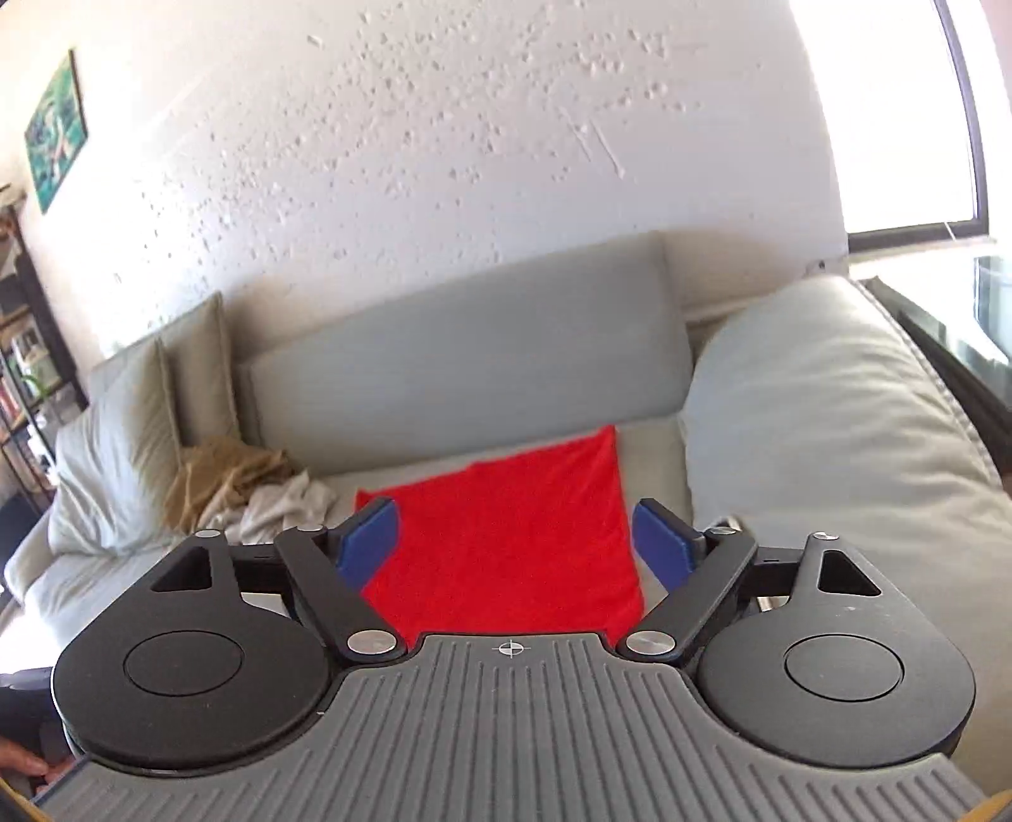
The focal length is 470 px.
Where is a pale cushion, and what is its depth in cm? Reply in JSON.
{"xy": [816, 423], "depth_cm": 41.2}
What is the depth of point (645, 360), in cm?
66.8
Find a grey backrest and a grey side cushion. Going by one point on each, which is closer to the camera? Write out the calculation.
Grey backrest: pixel (570, 341), depth: about 69.8 cm
Grey side cushion: pixel (198, 349), depth: about 88.0 cm
Compare the depths: 69.8 < 88.0
Closer: grey backrest
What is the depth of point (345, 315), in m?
0.935
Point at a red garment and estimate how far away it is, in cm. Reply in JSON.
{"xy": [518, 543], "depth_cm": 54.9}
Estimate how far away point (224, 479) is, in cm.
83.8
